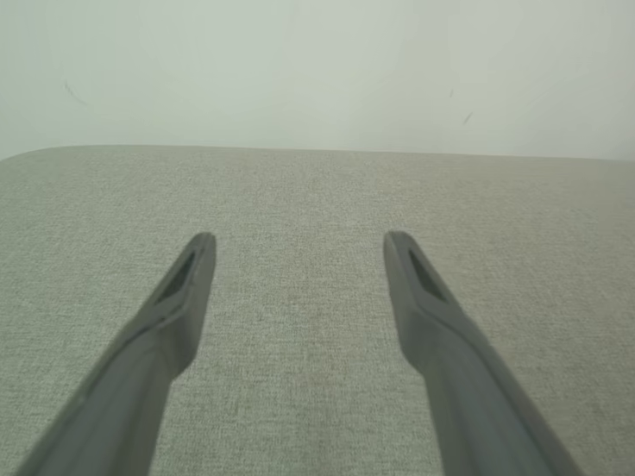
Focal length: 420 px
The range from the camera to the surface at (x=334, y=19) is 56.3 cm.
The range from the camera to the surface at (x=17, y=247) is 28.8 cm.
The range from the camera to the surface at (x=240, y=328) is 23.6 cm.
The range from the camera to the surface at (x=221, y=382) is 21.0 cm.
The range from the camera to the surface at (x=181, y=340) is 8.1 cm.
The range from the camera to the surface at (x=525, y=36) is 59.1 cm.
